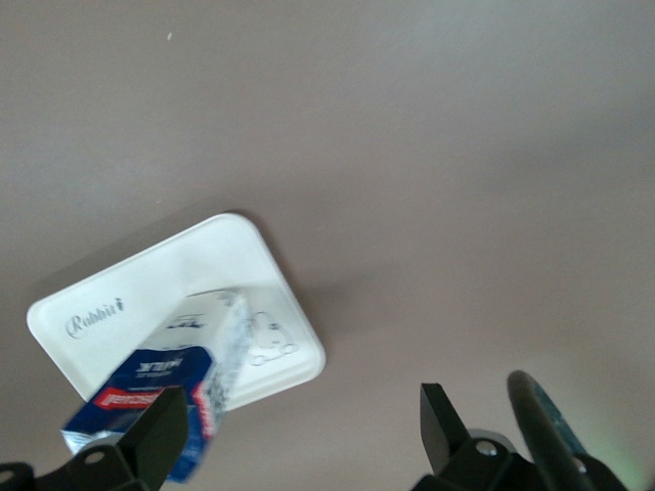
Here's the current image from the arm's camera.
How much distance separates the camera from the spot at column 243, row 31?
[1] 36 centimetres
[2] 16 centimetres
[1] 36 centimetres

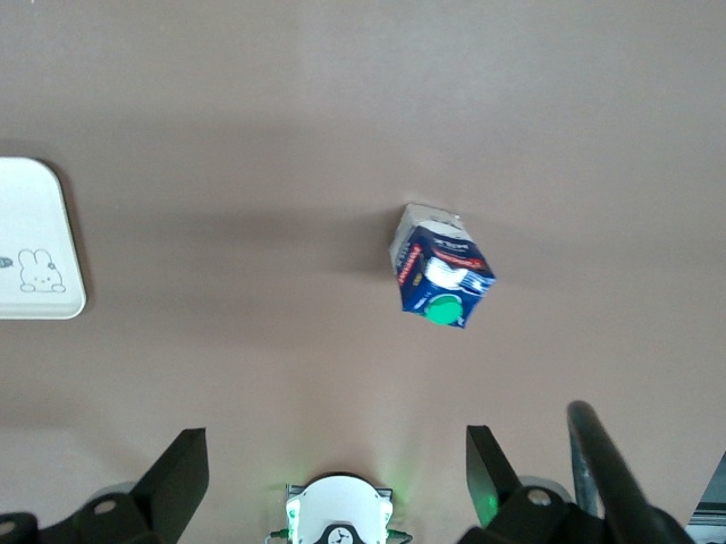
How much distance separates the camera from the spot at column 456, row 211?
[1] 108 centimetres
[2] 31 centimetres
[3] 199 centimetres
[4] 58 centimetres
[4] 58 centimetres

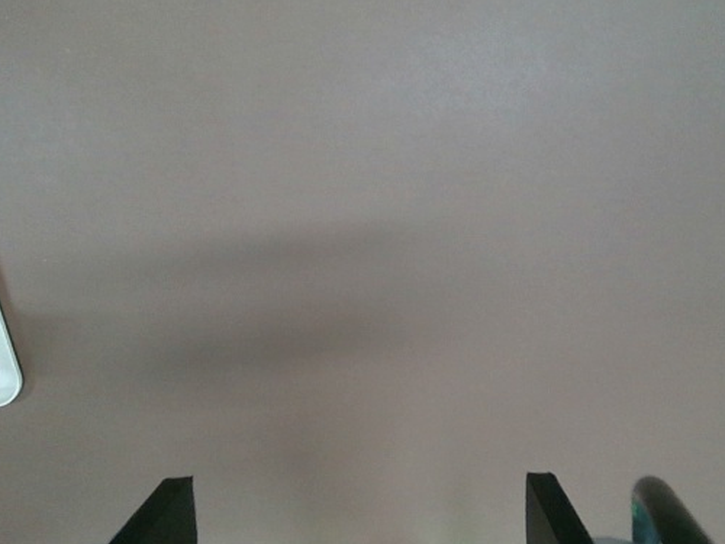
How much distance separates the camera from the spot at column 461, row 196?
[1] 59 centimetres
[2] 128 centimetres
[3] 27 centimetres
[1] 59 centimetres

